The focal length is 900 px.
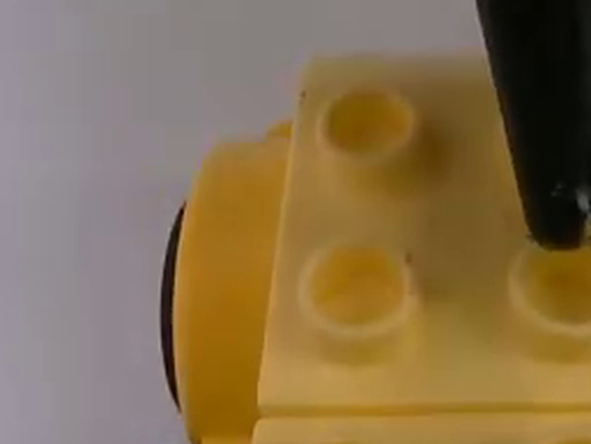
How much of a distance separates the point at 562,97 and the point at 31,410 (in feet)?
0.281

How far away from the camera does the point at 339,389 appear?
0.234 ft

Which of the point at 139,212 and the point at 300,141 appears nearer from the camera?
the point at 300,141

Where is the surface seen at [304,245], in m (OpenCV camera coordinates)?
(0.001, 0.002, 0.077)

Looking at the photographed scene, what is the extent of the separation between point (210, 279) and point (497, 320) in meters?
0.030

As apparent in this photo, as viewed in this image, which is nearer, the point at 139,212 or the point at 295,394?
the point at 295,394

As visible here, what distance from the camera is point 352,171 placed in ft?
0.255

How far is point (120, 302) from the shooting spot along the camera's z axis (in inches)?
5.01

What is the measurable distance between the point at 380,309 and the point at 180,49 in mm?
90

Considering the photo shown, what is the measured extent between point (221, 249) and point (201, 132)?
55mm

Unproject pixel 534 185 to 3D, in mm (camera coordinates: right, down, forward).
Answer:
(17, -3, 64)

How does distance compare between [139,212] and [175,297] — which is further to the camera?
[139,212]

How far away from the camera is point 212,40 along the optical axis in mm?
152

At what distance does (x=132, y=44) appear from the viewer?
0.154 meters

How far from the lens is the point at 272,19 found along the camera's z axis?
0.501 feet

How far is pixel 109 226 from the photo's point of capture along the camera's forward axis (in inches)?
5.29

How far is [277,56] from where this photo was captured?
14.8 cm

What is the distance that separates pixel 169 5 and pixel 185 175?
37 millimetres

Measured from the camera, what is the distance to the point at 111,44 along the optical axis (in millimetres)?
155

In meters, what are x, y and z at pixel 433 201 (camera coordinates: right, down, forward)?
(0.012, -0.002, 0.076)

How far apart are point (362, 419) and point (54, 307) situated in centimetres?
6.9
